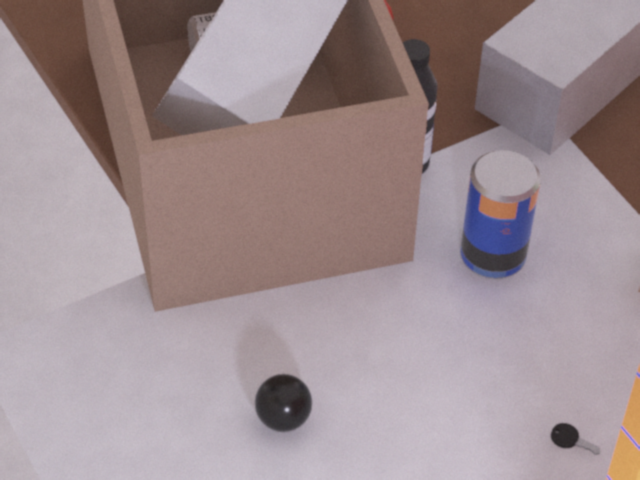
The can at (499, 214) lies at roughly five feet from the camera.
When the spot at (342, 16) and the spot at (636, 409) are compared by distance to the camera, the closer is the spot at (636, 409).
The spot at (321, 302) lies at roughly five feet from the camera.
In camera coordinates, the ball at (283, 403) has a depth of five feet.
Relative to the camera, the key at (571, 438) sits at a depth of five feet.
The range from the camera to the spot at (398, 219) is five feet.
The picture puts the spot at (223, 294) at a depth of five feet.
